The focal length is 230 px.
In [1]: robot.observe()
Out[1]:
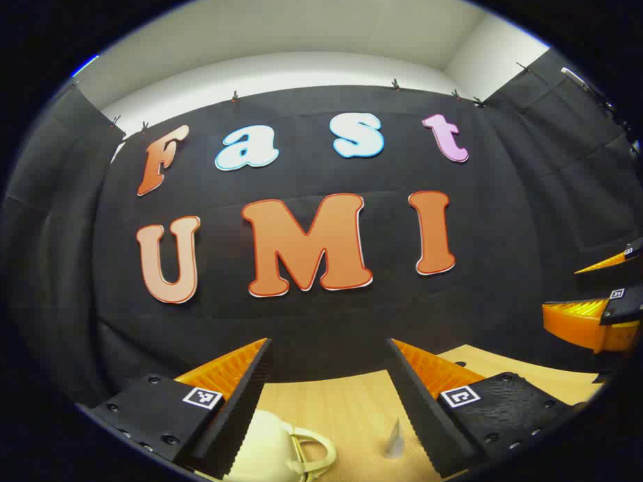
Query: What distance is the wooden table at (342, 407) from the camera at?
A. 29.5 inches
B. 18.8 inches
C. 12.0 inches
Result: B. 18.8 inches
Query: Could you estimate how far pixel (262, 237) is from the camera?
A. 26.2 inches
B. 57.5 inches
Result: A. 26.2 inches
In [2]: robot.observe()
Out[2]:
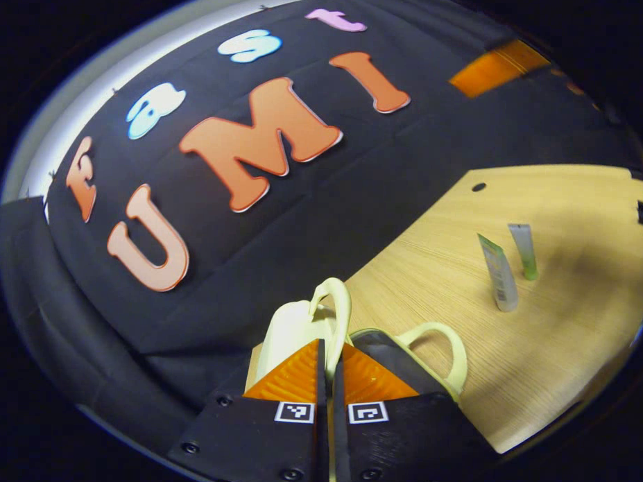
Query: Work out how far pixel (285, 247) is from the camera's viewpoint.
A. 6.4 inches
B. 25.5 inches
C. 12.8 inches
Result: B. 25.5 inches
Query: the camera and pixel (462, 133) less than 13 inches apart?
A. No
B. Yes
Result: A. No
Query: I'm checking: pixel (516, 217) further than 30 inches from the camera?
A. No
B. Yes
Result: A. No
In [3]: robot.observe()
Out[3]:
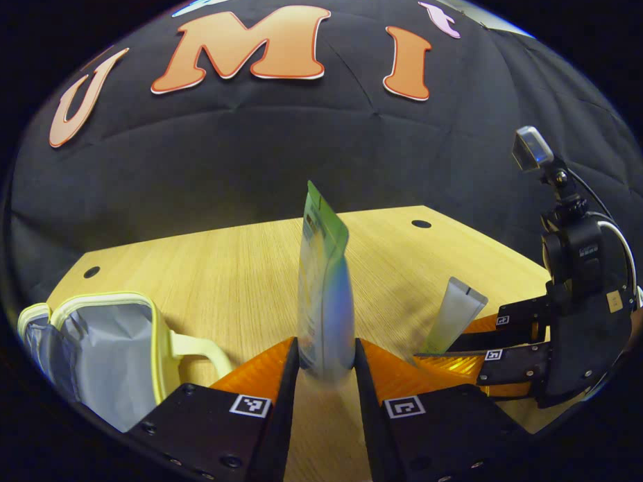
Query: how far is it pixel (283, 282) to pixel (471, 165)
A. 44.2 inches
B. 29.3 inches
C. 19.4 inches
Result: B. 29.3 inches
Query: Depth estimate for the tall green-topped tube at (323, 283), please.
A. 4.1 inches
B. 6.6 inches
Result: A. 4.1 inches
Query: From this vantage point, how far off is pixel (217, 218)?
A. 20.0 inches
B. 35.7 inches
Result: A. 20.0 inches
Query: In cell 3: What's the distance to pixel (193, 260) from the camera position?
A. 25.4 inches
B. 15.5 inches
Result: B. 15.5 inches
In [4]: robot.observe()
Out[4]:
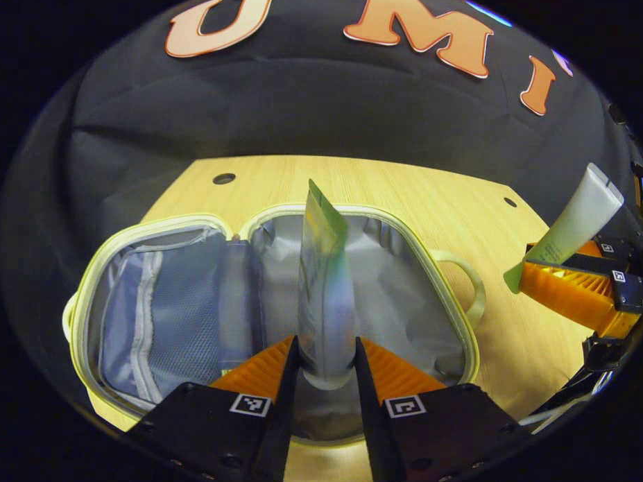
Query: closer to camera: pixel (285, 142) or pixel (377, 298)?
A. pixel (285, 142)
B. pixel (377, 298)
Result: B. pixel (377, 298)
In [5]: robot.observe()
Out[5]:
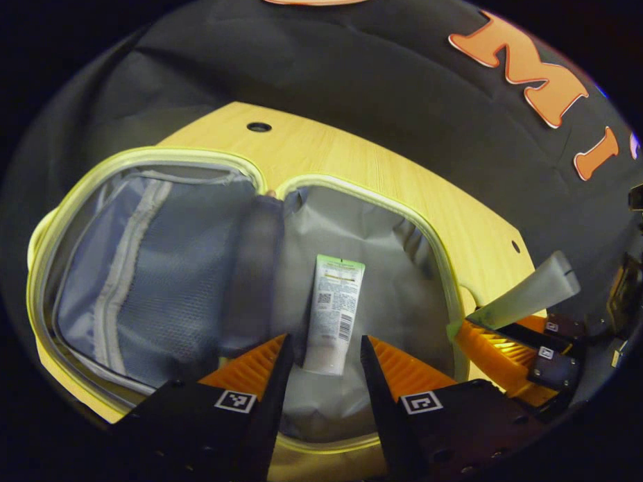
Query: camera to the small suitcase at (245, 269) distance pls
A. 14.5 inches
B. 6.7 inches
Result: B. 6.7 inches
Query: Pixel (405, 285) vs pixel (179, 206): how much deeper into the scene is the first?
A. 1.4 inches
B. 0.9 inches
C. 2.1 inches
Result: C. 2.1 inches
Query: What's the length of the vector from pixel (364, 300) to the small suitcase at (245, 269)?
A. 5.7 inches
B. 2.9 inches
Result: A. 5.7 inches
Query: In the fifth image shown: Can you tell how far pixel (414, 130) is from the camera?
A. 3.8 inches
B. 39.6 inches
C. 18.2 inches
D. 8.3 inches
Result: C. 18.2 inches
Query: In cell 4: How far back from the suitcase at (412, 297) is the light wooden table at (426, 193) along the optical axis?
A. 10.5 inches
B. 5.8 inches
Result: A. 10.5 inches
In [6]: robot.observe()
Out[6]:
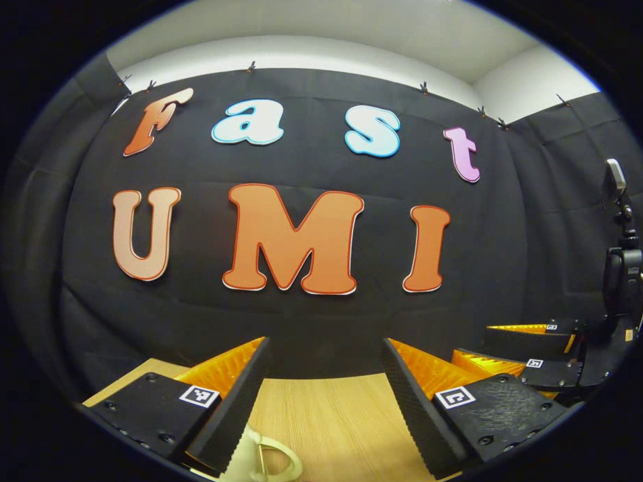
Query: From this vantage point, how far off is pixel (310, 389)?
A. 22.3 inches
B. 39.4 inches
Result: A. 22.3 inches
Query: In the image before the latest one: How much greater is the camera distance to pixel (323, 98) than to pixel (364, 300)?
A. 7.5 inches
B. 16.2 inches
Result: A. 7.5 inches
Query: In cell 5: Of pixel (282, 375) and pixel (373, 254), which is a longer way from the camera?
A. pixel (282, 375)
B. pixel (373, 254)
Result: B. pixel (373, 254)
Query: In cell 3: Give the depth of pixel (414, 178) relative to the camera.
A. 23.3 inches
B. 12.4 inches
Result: A. 23.3 inches
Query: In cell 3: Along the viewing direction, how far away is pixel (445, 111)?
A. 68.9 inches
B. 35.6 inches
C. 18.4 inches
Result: C. 18.4 inches
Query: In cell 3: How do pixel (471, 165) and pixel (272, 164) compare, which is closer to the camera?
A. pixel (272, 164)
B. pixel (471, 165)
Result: A. pixel (272, 164)
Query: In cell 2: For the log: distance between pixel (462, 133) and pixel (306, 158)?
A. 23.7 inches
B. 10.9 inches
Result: A. 23.7 inches
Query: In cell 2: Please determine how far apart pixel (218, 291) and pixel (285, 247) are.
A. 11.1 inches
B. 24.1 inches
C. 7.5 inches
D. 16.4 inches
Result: A. 11.1 inches
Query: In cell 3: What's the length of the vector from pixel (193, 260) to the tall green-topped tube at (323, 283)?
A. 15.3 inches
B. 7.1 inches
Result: A. 15.3 inches
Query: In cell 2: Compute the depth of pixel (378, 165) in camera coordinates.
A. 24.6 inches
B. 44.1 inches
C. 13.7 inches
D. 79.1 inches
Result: A. 24.6 inches
